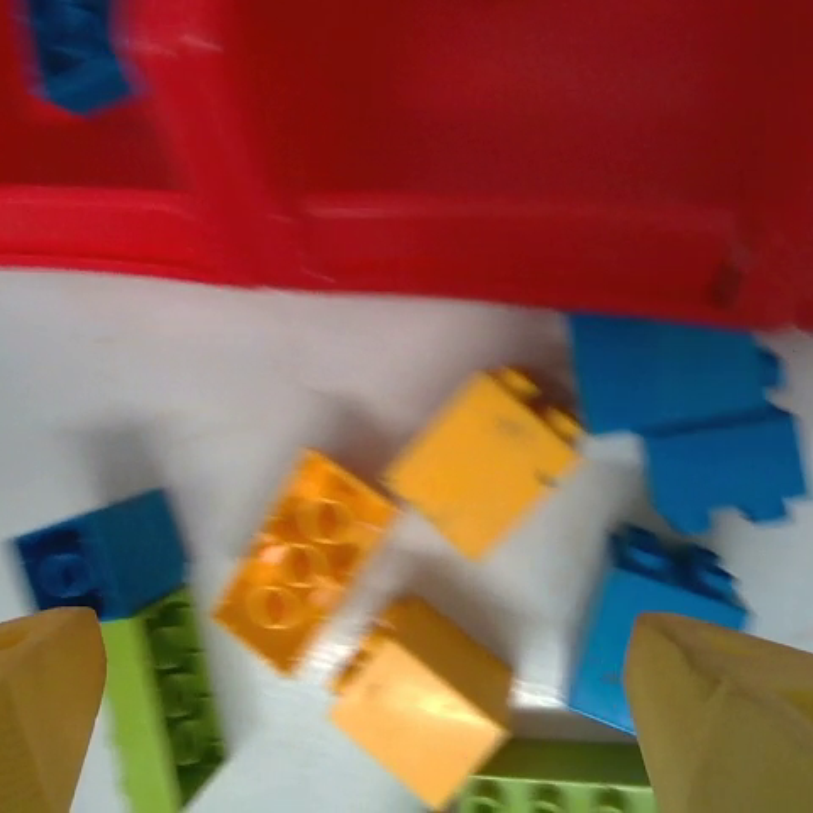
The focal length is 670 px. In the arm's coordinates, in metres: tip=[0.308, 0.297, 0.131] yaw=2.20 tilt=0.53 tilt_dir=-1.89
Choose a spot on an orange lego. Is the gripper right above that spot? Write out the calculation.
Orange lego: at (422, 698)
Spot straight below the gripper: (465, 529)
Offset right in the picture ~ -0.011 m
Offset up in the picture ~ -0.045 m
Picture right, in the arm's axes = (cos(yaw), sin(yaw)) = (cos(2.20), sin(2.20)) = (-0.589, 0.808)
Picture up, in the arm's axes = (-sin(yaw), cos(yaw)) = (-0.808, -0.589)
Move = offset right * picture right + offset up * picture up = -0.011 * (-0.589, 0.808) + (-0.045) * (-0.808, -0.589) = (0.043, 0.018) m
Goal = tip + move = (0.308, 0.297) + (0.043, 0.018) = (0.351, 0.315) m
Distance to move = sqrt(0.043**2 + 0.018**2) = 0.047 m
Lined up (within 0.02 m)? 0.047 >= 0.02, so no
